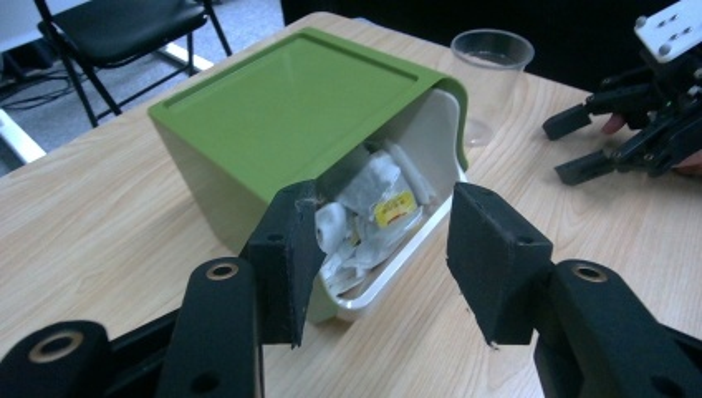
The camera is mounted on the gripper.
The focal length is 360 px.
Subtracting the depth of the spot at pixel (227, 68) from that of the spot at pixel (136, 271) gives 4.6cm.
The camera sees the spot at pixel (611, 259) at a depth of 27.9cm.
The camera is separated from the spot at pixel (658, 229) by 29.4cm.
